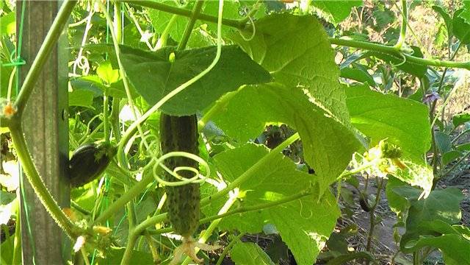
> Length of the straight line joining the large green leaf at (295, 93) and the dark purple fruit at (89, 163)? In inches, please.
About 7.0 in apart.
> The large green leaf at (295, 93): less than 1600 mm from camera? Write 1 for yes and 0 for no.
1
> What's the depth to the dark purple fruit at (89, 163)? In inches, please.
I'd say 27.8 in.
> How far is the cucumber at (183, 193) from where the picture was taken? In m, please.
Close to 0.721 m.
